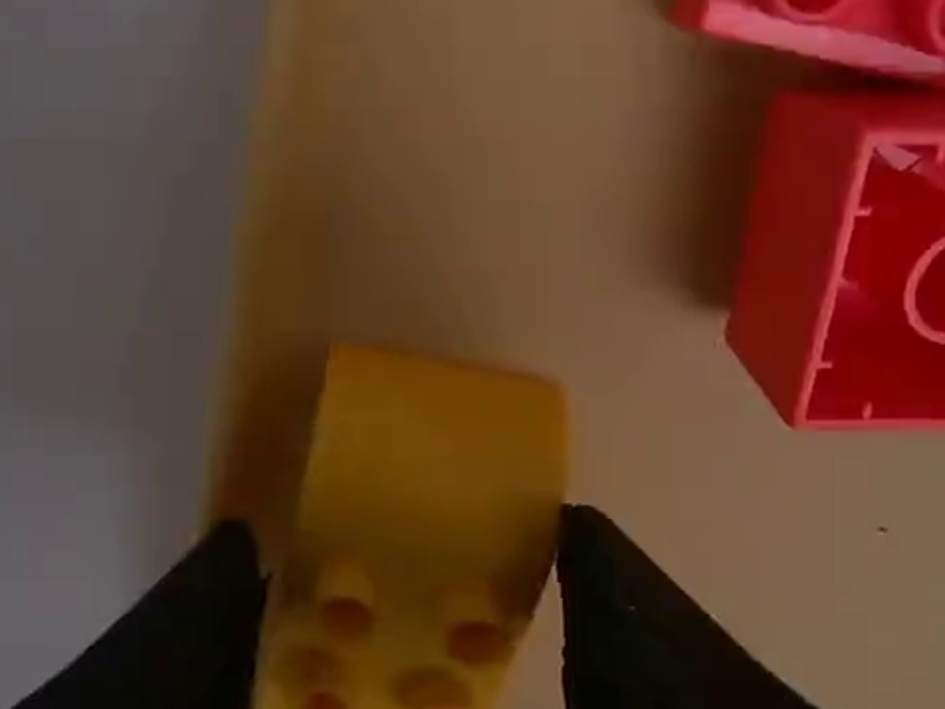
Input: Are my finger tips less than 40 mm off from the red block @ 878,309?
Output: Nope
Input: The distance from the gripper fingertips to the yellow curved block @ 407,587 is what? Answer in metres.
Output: 0.008 m
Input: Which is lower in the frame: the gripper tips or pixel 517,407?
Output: The gripper tips
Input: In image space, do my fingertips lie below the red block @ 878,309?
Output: Yep
